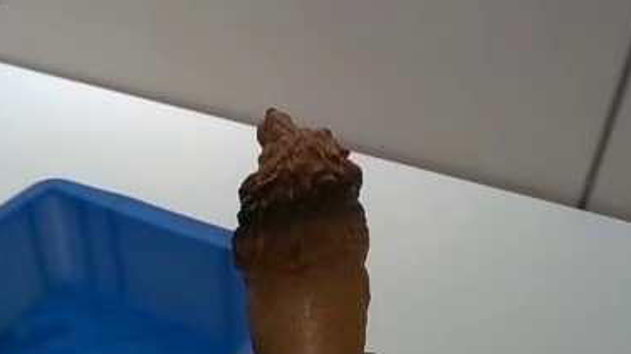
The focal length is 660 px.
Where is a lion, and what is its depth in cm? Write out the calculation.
Position in the image: (306, 281)
Opposite edges: (249, 312), (368, 309)
Size in the image = sqrt((368 - 249)^2 + (312 - 309)^2) = 119 px
True size: about 2.9 cm
Depth = focal length * true size / size in the image = 660 * 2.9 / 119 = 16.1 cm
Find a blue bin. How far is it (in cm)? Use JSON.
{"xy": [7, 296], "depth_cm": 37.2}
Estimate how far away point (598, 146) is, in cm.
48.6
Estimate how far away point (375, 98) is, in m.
0.545
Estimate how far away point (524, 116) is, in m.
0.498
